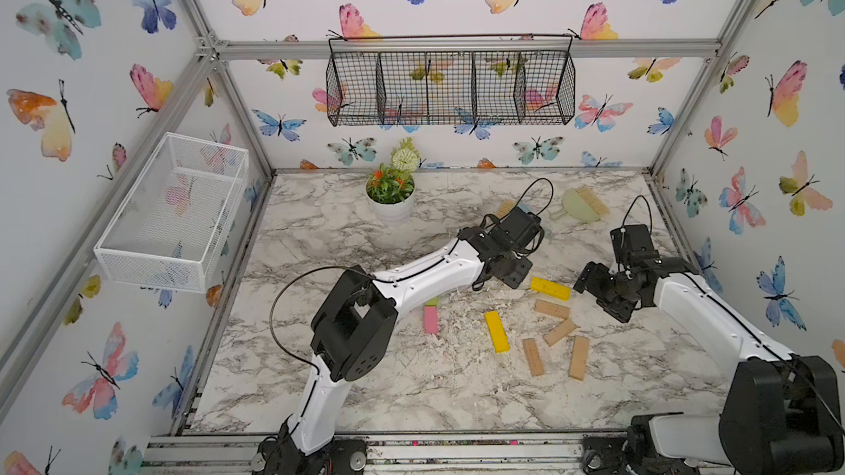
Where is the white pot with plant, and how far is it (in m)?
(390, 186), 0.976 m
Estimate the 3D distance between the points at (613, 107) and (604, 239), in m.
0.360
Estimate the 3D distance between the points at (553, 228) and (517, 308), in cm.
26.4
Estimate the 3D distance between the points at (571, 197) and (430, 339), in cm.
57.5
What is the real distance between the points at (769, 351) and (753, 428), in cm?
8.6
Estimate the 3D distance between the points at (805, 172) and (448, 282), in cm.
70.1
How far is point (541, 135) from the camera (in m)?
1.187
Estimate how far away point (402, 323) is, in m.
0.929
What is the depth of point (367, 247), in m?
1.061
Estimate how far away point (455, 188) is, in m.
1.191
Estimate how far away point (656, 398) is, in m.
0.831
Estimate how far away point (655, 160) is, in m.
1.237
